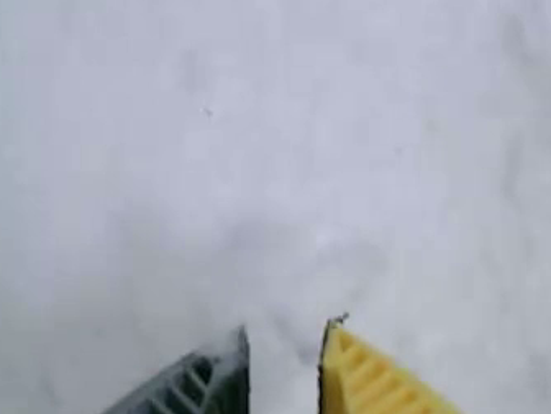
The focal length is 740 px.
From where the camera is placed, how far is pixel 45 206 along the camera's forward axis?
161mm

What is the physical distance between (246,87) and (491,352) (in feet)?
0.244

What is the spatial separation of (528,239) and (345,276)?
3.7 centimetres

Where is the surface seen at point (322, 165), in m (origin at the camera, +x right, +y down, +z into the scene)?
(0.010, -0.009, 0.155)

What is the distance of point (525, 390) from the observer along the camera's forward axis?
5.63 inches

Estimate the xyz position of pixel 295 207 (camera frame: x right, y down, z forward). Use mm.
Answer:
(4, 0, 154)

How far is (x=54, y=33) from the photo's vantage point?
16.7 centimetres

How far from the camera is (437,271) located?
149mm

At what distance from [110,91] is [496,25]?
0.083 meters

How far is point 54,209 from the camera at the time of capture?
161 mm

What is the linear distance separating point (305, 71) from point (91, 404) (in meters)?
0.083

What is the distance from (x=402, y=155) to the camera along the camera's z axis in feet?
0.502

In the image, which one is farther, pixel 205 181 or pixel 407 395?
pixel 205 181

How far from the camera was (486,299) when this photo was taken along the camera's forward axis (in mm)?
147

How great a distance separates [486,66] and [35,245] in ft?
0.337

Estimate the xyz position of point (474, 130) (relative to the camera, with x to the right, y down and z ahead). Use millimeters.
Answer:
(41, -16, 152)

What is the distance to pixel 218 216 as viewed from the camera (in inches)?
6.14

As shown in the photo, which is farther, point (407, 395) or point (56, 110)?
point (56, 110)

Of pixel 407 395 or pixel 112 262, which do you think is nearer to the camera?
pixel 407 395

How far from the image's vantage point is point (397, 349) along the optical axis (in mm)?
148
